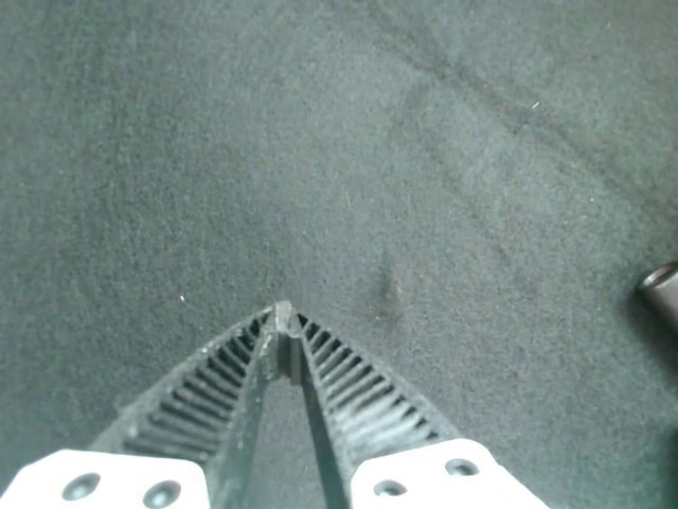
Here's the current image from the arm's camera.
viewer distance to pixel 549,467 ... 5.7 in
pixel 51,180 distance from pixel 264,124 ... 2.8 in
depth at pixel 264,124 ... 6.5 in
